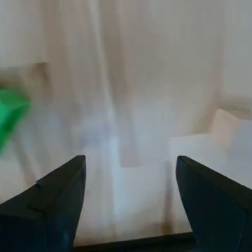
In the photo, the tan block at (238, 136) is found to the right of the gripper.
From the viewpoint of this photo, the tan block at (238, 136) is 193 millimetres away.
